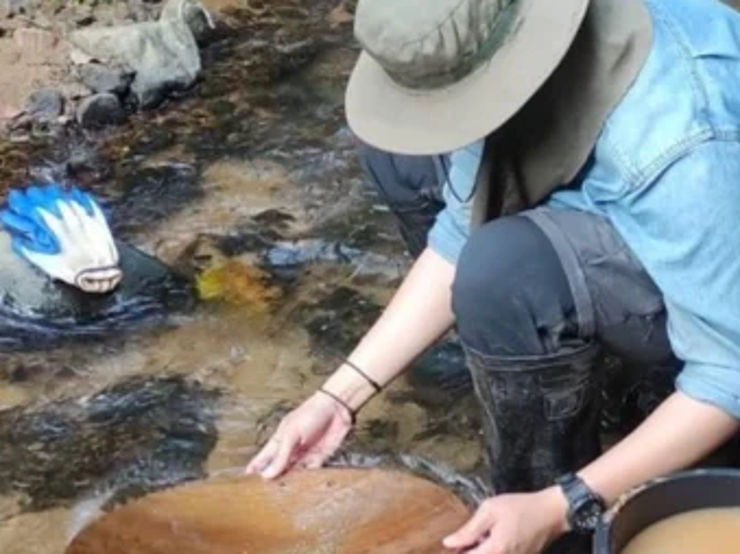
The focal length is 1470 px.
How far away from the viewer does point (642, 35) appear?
1713 millimetres

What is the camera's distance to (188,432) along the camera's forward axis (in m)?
2.50

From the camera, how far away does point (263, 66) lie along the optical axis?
3744 mm

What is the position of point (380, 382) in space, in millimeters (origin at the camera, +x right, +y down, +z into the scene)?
(15, 151, 2133)

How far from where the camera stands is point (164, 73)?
356 cm

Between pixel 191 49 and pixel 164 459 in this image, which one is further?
pixel 191 49

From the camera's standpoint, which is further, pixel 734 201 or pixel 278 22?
pixel 278 22

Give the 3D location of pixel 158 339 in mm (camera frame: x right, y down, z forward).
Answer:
(-394, 115, 2743)

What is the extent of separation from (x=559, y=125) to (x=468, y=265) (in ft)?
0.88

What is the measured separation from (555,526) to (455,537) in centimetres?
12

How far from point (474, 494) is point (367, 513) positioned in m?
0.38

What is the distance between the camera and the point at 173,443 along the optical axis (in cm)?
248

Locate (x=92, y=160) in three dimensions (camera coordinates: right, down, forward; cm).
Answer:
(-63, -27, 333)

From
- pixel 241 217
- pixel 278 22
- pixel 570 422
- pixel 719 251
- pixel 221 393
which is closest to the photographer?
pixel 719 251

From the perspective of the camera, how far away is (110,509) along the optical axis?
2.32 meters

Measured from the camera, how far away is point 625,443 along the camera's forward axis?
1.79 metres

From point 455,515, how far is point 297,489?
0.24m

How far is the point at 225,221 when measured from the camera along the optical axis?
3.11 metres

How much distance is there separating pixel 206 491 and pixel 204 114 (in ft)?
5.31

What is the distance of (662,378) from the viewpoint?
229 centimetres

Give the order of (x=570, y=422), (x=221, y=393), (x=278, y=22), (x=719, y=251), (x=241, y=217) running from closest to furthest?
(x=719, y=251) < (x=570, y=422) < (x=221, y=393) < (x=241, y=217) < (x=278, y=22)

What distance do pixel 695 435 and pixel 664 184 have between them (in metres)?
0.30
